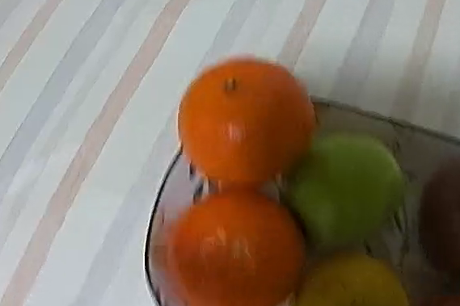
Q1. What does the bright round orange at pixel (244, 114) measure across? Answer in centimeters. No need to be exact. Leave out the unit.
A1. 6

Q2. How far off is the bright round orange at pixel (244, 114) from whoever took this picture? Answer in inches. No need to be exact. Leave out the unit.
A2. 8

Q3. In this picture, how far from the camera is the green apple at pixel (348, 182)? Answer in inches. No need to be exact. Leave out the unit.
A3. 9

